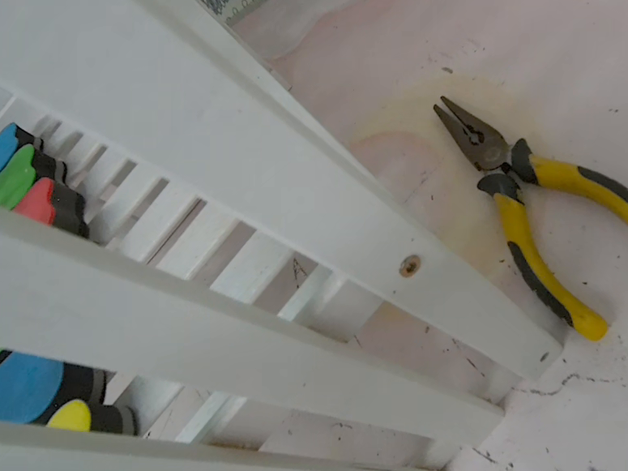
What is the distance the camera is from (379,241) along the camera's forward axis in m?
0.134

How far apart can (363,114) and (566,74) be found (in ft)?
0.460

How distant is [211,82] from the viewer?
0.090 meters

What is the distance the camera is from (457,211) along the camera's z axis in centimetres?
30.2

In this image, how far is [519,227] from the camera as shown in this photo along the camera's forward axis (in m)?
0.261

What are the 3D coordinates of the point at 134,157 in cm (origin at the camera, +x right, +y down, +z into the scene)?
(-2.9, -1.2, 9.5)

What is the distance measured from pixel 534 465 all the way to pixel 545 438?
12 mm

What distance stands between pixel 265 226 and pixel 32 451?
0.063 meters

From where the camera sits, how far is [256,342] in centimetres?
13.0

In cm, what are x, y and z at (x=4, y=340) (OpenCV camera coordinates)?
(-5.1, 1.6, 10.1)

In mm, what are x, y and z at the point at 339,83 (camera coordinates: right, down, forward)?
(22, -107, 405)

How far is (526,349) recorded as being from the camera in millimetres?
219

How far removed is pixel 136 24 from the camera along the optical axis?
82mm

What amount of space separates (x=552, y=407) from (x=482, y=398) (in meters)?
0.032

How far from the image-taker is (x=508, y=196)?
0.887 ft

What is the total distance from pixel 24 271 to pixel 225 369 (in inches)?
1.99

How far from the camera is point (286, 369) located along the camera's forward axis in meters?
0.142
